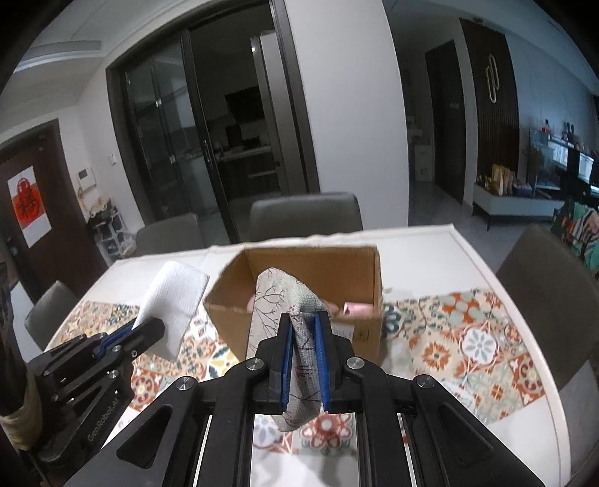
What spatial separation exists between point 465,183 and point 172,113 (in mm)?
3020

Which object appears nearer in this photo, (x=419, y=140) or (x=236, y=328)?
(x=236, y=328)

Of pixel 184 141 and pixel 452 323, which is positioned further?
pixel 184 141

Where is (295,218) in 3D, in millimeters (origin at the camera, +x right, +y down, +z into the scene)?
(-23, -124, 728)

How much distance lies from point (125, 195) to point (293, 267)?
2.020 meters

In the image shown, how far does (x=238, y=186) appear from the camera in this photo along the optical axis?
3.399 m

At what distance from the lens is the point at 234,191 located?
345.1 centimetres

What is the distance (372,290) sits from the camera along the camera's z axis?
1.246ft

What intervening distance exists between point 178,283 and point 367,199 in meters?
1.434

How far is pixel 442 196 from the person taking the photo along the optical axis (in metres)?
2.603

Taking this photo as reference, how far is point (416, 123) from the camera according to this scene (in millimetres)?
2845

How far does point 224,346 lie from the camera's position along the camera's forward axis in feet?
1.330

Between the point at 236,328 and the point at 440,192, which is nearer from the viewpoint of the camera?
the point at 236,328

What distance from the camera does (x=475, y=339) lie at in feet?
1.007

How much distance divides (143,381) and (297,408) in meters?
0.439

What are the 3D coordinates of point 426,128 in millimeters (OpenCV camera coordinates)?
(1862, -1942, 2704)

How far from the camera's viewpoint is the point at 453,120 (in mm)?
2038
